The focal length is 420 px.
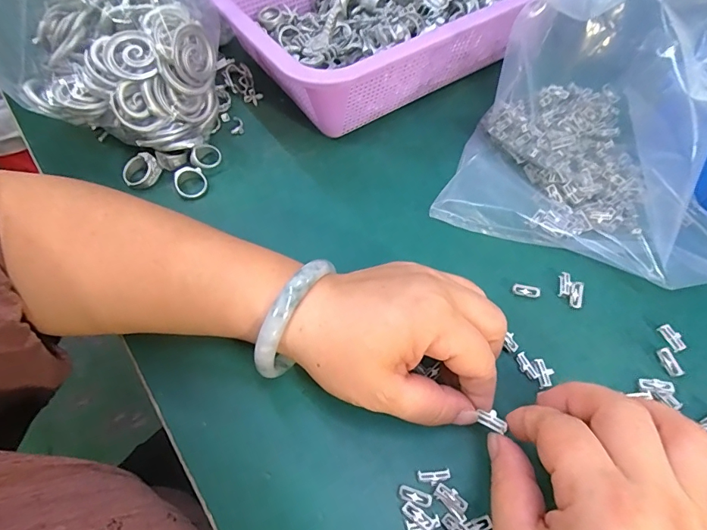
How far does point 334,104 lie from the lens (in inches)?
11.58

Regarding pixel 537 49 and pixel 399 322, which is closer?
pixel 399 322

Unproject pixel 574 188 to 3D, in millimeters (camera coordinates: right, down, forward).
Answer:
(160, -55, 309)

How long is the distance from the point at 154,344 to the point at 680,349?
0.317 m

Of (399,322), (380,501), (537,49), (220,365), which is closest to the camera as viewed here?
(399,322)

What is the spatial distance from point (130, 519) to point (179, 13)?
33.8 cm

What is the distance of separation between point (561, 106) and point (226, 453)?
13.45 inches

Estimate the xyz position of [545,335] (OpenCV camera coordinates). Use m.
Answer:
(0.119, 0.044, 0.264)

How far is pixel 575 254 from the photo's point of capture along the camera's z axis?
294mm

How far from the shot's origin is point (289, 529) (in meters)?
0.210

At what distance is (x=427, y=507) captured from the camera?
212 millimetres

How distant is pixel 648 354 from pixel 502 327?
0.116 meters

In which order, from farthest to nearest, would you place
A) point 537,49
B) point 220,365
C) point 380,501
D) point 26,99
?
point 537,49 → point 26,99 → point 220,365 → point 380,501

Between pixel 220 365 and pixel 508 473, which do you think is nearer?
pixel 508 473

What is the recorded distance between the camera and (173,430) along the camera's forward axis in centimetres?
23.2

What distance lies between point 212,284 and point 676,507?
20.6 cm

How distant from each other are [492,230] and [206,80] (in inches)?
9.36

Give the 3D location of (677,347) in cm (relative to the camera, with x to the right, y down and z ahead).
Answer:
(19.5, 4.9, 25.7)

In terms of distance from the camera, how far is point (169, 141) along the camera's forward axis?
31.3 cm

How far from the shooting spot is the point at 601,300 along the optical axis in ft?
0.912

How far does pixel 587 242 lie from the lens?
29.5 cm

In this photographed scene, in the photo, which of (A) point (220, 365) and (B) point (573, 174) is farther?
(B) point (573, 174)

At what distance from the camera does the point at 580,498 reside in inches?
5.94
